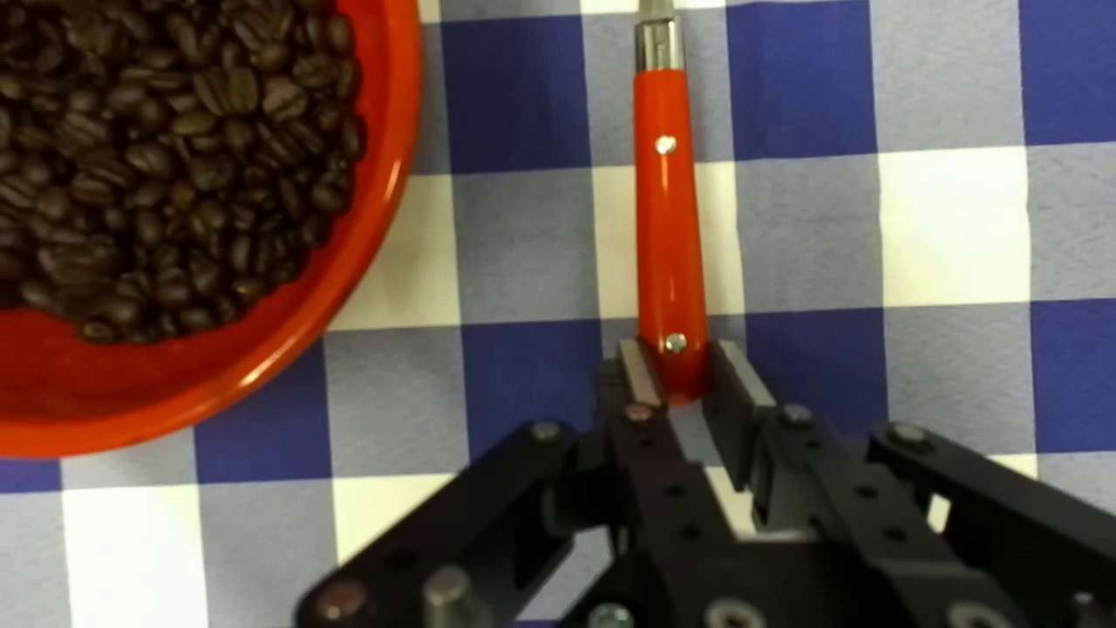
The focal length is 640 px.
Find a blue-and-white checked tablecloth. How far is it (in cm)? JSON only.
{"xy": [523, 253], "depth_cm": 18.3}
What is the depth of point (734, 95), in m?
0.180
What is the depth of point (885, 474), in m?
0.104
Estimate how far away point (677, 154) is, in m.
0.165
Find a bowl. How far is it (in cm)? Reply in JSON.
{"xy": [390, 165], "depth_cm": 13.0}
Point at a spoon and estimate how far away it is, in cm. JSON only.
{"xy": [667, 218], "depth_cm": 16.4}
